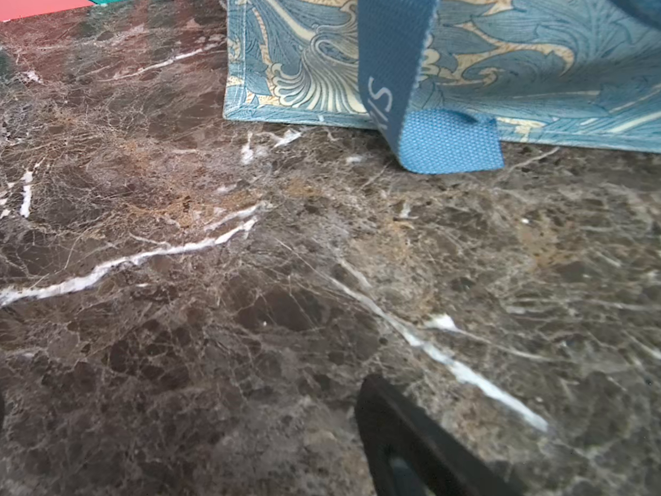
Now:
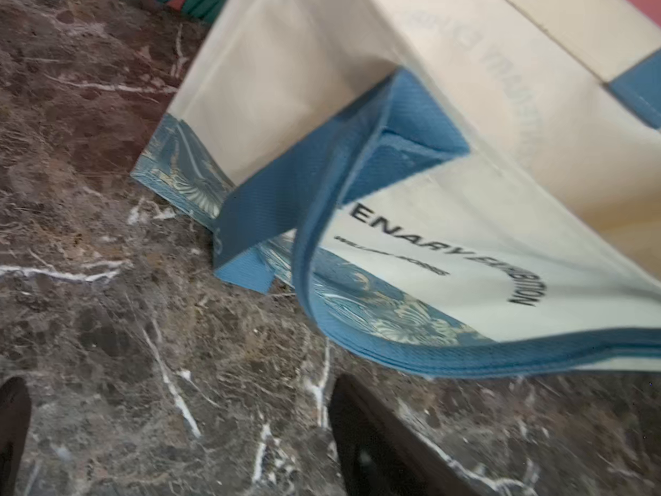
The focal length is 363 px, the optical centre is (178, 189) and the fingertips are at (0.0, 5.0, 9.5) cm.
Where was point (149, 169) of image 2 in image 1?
[241, 98]
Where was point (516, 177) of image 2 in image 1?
out of view
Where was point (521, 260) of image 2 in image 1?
out of view
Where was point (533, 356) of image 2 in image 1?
out of view
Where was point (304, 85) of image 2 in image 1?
out of view
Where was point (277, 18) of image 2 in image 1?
out of view
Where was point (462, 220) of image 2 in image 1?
out of view
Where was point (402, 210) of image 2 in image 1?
out of view
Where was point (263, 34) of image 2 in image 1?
out of view
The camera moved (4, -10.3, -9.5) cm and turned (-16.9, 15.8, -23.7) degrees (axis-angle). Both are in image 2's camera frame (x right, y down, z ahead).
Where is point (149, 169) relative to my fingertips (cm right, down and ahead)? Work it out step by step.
Match in image 1: (241, 98)
Lens distortion: small
Corrected for the turn = (241, 98) rotated by (16.9, -15.8, 23.7) degrees = (201, -5)
Parallax in y = -5 - 169 = -174 px
Pixels from centre = -5 - 189 = -194 px
Depth = (focal length * move down - pixels from centre * move ahead) / parallax = (363 * (-10.3) - (-194) * (-9.5)) / (-174) = (-3738.9 - 1843) / (-174) = -5581.9 / (-174) = 32.1 cm
Right of the camera = (x - centre x) * depth / focal length = (149 - 178) * 32.1 / 363 = -2.6 cm
Down from the camera = (y - centre y) * depth / focal length = (169 - 189) * 32.1 / 363 = -1.8 cm
Offset = (right, down, depth) - fingertips = (-2.6, -1.8, 32.1) - (0.0, 5.0, 9.5) = (-2.6, -6.8, 22.6) cm
Between the fingers? no
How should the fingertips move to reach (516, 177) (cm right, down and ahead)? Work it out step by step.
Match in image 1: out of view, so can't triangulate
Depth ≈ 13.0 cm
Right of the camera = (x - centre x) * depth / focal length = (516 - 178) * 13.0 / 363 = 12.1 cm
Down from the camera = (y - centre y) * depth / focal length = (177 - 189) * 13.0 / 363 = -0.4 cm
Offset = (right, down, depth) - fingertips = (12.1, -0.4, 13.0) - (0.0, 5.0, 9.5) = (12.1, -5.4, 3.5) cm
Between the fingers? no
